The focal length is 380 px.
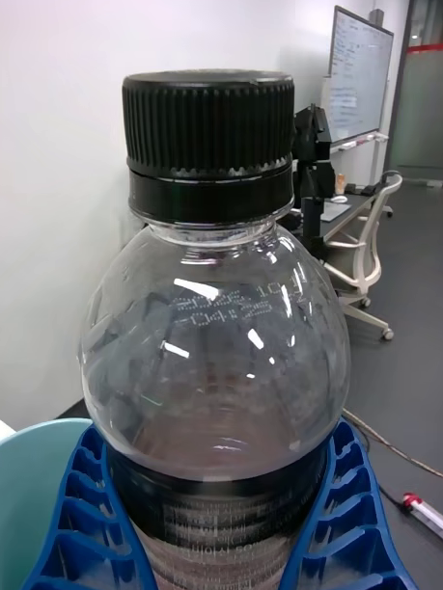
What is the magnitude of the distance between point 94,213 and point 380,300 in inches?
80.76

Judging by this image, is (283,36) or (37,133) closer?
(37,133)

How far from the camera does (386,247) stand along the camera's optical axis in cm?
365.2

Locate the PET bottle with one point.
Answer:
(219, 356)

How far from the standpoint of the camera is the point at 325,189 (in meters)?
0.642

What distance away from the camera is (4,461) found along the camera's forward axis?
346mm

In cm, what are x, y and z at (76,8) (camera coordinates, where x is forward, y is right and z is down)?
(137.7, -52.9, -105.1)

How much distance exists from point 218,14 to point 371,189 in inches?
55.43

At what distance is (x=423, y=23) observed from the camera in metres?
5.431

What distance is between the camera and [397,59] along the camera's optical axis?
526.9cm

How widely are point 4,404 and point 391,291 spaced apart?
258.2 cm

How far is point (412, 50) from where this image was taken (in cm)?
545.4

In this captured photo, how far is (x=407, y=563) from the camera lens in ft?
3.859

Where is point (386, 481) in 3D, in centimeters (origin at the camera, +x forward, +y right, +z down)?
(144.0, 63.3, 71.7)

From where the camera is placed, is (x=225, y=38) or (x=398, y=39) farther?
(x=398, y=39)

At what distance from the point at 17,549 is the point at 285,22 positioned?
124.15 inches

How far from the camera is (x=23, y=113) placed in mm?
1306

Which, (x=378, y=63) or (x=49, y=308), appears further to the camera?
(x=378, y=63)
